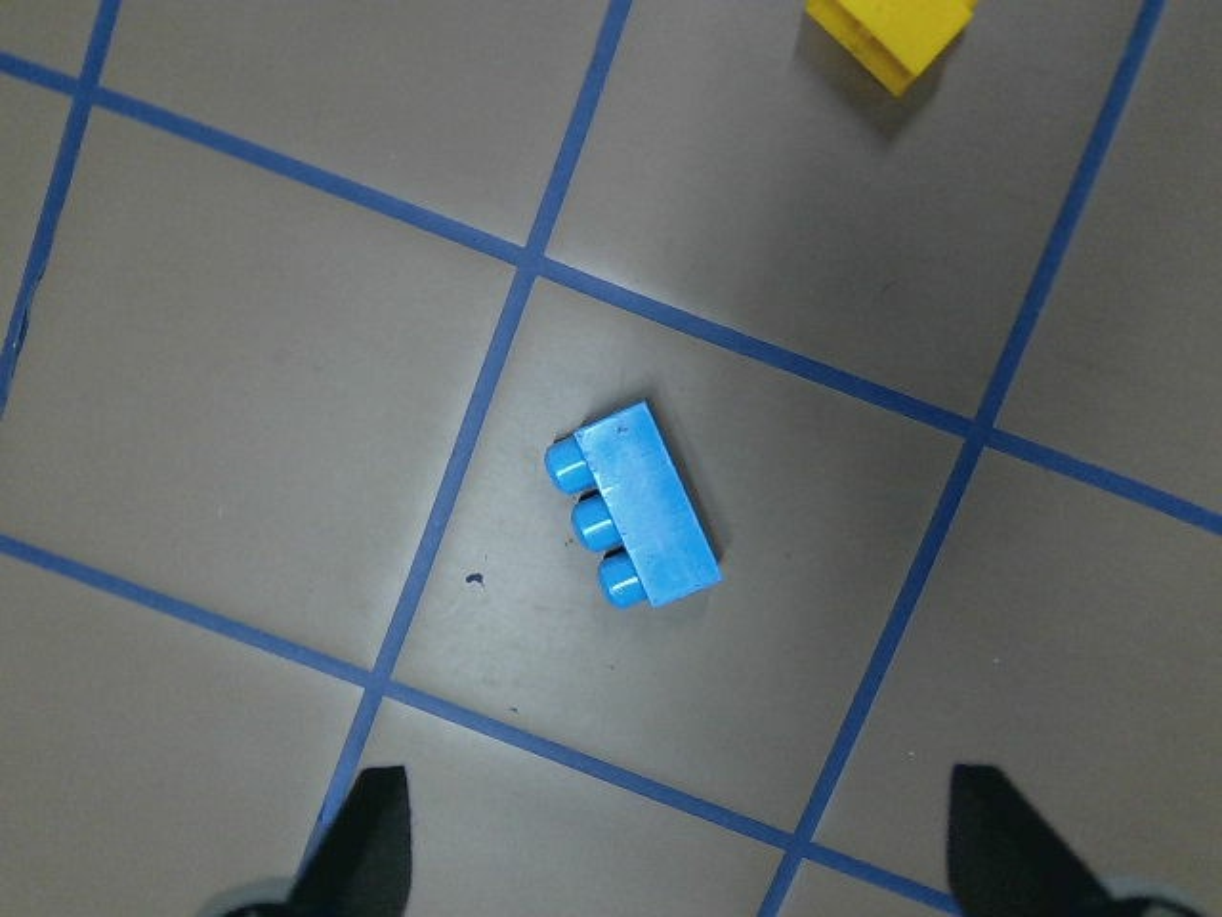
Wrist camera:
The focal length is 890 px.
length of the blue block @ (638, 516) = 9.4 centimetres.
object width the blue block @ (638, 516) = 5.6 centimetres.
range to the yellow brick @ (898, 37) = 39.7 centimetres.
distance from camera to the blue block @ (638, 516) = 42.6 centimetres.
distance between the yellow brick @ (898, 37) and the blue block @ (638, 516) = 24.8 centimetres.
